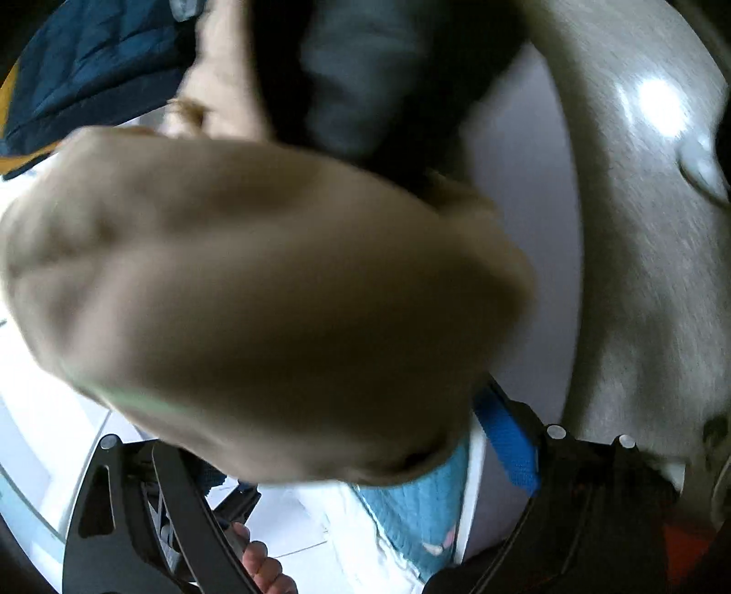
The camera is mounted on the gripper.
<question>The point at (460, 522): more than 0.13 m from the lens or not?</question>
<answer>Yes.</answer>
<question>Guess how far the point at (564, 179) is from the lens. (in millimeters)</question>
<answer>Somewhere near 114 mm.</answer>
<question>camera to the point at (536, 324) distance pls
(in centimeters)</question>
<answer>It's roughly 14.5 cm from the lens.</answer>
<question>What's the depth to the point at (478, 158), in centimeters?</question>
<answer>Its depth is about 12.7 cm.</answer>
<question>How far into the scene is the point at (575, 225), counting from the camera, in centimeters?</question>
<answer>Depth: 12.1 cm.</answer>
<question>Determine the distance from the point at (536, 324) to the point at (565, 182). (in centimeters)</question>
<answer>Straight line: 8.4 cm.</answer>
